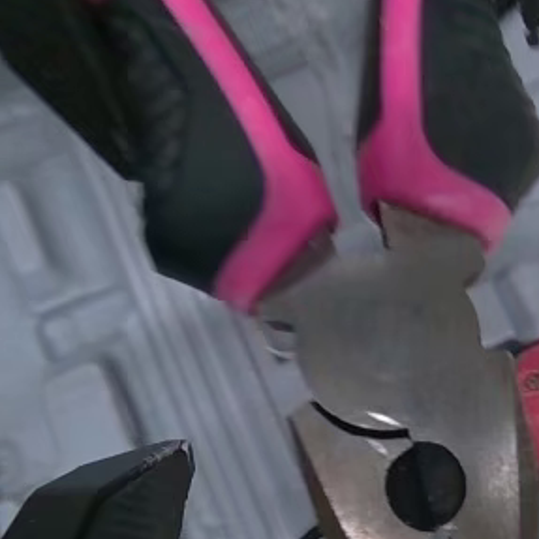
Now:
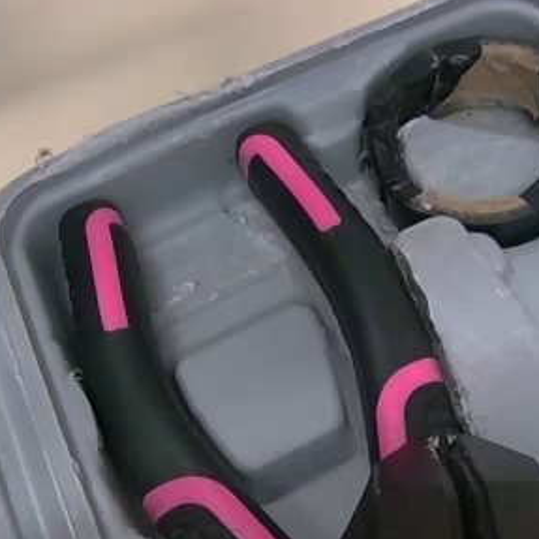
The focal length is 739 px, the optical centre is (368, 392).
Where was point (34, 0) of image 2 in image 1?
out of view
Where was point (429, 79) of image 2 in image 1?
out of view
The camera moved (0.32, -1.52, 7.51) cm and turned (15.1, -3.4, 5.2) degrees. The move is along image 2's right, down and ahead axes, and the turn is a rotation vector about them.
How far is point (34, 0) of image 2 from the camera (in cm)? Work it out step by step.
Same point in image 1: out of view, so can't triangulate
Depth ≈ 19.1 cm
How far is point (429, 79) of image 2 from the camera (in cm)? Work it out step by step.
Same point in image 1: out of view, so can't triangulate
Depth ≈ 14.5 cm
